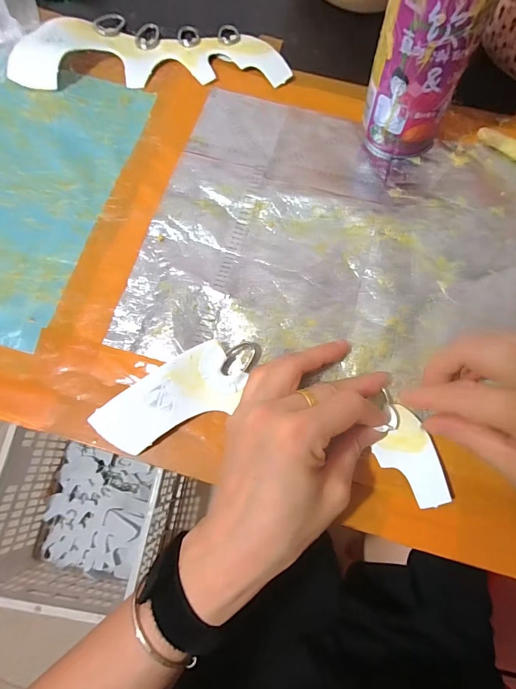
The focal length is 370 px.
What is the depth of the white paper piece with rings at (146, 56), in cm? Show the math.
Endpoints: (7, 61), (285, 59)
Physical size ~ 23.8 cm
Size in pixels = sqrt((285 - 7)**2 + (61 - 59)**2) = 278 px
Distance from the camera = focal length * physical size / size in pixels = 370 * 23.8 / 278 = 31.7 cm
